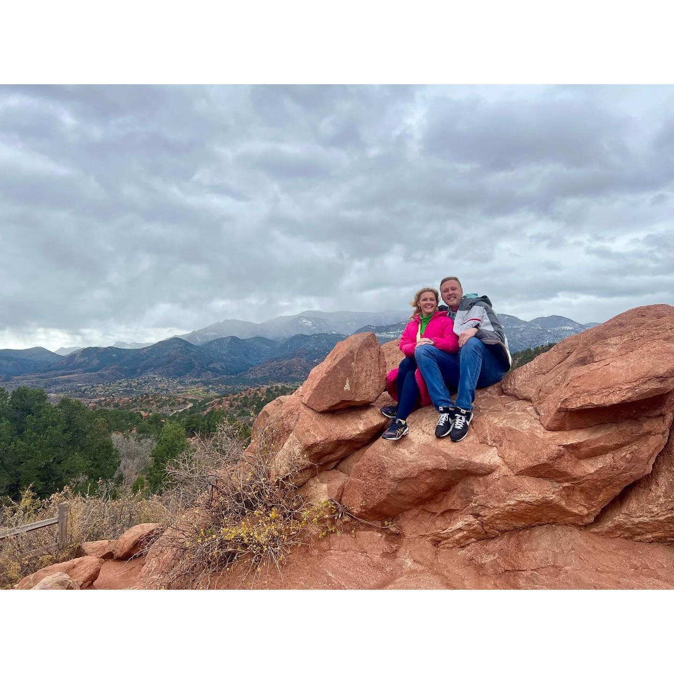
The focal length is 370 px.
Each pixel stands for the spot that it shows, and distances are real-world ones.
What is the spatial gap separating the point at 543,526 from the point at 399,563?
186cm

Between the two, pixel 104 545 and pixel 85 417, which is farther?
pixel 85 417

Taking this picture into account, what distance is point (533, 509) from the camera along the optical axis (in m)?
4.55

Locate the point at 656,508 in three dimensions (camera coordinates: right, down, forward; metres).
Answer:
(3.76, 2.01, 4.34)

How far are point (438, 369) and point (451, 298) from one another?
1.30 metres

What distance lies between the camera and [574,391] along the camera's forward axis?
4375 mm

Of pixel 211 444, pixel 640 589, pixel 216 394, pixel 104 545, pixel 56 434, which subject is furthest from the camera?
pixel 216 394

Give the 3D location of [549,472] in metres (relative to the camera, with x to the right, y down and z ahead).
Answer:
(2.59, 1.65, 4.50)

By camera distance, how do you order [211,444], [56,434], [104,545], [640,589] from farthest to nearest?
[56,434] → [104,545] → [211,444] → [640,589]

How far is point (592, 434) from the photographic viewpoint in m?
4.42

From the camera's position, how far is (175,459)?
245 inches

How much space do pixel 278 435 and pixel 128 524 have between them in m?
12.6

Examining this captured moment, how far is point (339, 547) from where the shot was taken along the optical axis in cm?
504

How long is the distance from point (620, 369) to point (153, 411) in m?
61.0

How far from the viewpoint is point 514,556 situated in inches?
179

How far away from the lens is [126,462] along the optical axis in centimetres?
3045

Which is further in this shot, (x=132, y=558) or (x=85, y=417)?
(x=85, y=417)

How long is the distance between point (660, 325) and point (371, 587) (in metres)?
5.08

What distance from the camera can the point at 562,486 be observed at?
4461mm

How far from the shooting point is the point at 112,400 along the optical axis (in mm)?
72438

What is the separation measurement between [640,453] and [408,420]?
2.79 m

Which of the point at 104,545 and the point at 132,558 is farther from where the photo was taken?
the point at 104,545

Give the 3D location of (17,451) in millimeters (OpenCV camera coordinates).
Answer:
(-16712, 6012, 19312)
